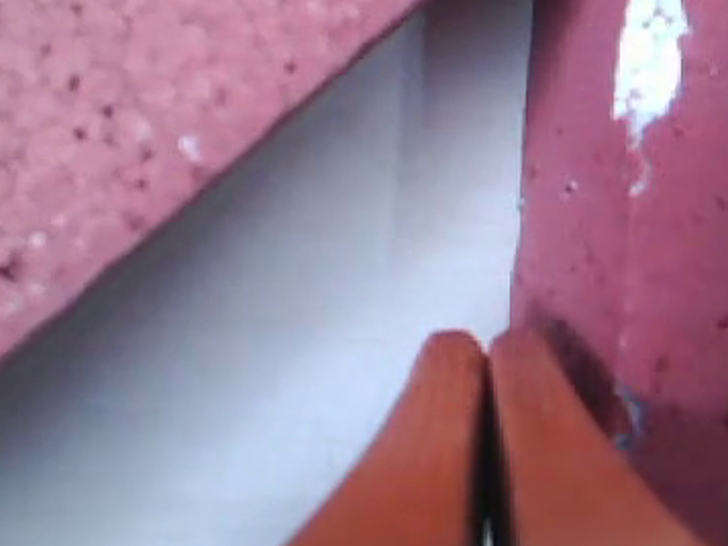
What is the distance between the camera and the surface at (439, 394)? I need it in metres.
about 0.100 metres
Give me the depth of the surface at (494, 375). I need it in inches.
about 4.1 inches
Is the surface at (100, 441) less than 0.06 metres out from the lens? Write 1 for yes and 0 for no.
0
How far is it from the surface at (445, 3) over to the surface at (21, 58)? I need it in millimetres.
about 69 millimetres
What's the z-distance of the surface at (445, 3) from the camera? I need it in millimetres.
about 147 millimetres
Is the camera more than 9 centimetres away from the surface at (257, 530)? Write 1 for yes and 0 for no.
1
